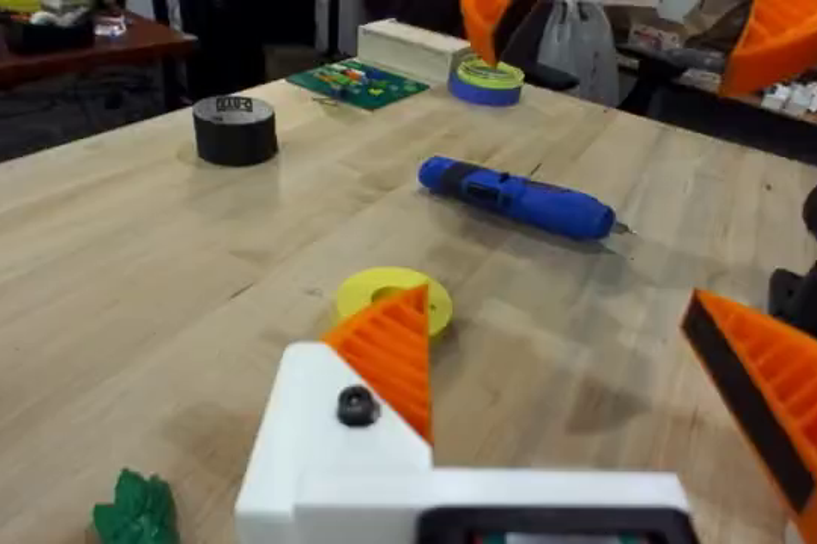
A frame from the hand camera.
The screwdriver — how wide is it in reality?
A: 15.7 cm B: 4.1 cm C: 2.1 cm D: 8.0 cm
B

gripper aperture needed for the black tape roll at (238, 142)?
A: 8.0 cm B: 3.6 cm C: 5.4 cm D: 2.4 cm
A

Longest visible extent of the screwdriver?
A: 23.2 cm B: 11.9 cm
A

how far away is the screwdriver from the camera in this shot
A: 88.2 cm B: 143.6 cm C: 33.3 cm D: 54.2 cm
D

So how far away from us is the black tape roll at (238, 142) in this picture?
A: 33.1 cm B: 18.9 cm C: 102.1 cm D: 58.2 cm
D

